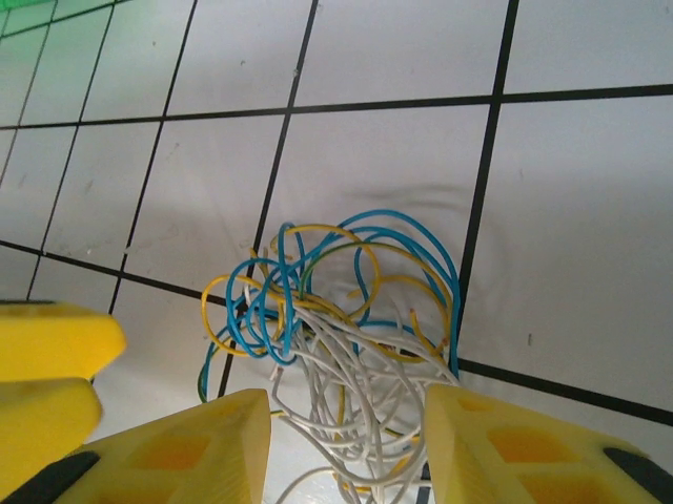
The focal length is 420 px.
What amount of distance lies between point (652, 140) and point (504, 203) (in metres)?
0.047

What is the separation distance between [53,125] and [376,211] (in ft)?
0.996

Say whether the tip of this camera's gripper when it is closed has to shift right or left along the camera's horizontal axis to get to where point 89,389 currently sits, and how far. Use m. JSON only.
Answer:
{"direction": "left", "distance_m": 0.074}

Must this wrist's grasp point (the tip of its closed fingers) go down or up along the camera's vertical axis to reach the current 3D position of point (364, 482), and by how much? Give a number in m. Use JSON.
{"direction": "down", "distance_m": 0.039}

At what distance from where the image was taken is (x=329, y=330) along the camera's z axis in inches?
5.56

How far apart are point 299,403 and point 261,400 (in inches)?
3.59

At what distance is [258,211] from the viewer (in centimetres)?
20.5

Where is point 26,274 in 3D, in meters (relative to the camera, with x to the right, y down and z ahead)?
(-0.228, 0.013, 0.303)

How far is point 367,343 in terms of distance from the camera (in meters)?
0.136

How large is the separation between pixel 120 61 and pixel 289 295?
0.256 meters

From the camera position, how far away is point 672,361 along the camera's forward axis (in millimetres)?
117

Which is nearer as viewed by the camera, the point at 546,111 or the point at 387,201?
the point at 546,111

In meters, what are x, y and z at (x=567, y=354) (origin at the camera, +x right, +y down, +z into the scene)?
(0.073, 0.031, 0.130)

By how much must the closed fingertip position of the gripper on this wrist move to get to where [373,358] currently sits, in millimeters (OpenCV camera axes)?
(12, 3, 60)

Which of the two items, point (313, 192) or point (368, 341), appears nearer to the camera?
point (368, 341)

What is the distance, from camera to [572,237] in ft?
0.446

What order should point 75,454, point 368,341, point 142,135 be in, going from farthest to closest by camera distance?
point 142,135, point 368,341, point 75,454

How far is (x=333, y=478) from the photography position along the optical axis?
15.9 centimetres

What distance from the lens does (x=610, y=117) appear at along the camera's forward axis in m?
0.137

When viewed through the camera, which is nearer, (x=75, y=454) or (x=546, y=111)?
(x=75, y=454)

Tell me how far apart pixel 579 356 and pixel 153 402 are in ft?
0.644

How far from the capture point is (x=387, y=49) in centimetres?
18.6

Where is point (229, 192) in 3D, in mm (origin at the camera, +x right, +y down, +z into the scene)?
(-56, -33, 217)

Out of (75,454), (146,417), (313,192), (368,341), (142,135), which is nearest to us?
(75,454)

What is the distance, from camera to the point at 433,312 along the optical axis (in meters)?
0.153

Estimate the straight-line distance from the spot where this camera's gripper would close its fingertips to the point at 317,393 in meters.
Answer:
0.072
